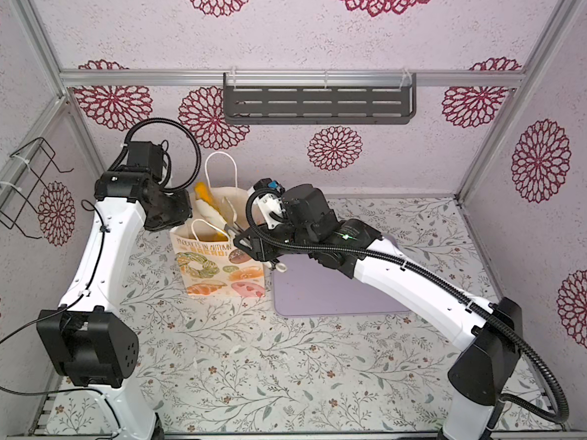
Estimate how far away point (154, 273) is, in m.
1.05
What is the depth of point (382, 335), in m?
0.93
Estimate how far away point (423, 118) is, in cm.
107.0
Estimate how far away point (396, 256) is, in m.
0.53
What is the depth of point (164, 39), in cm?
88.6
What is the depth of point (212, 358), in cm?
89.9
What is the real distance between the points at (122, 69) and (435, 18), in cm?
76.9
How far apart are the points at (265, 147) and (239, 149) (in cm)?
8.0
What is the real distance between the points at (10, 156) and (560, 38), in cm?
126.2
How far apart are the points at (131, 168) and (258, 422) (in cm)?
59.2
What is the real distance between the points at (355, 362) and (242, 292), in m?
0.34
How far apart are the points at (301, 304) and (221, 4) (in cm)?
74.6
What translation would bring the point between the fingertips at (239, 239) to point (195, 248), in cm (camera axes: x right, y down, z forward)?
-10.1, 2.0, 5.2
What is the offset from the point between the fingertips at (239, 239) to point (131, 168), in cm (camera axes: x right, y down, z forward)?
-17.5, -12.5, -12.2
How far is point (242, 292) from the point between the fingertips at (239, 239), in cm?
27.8
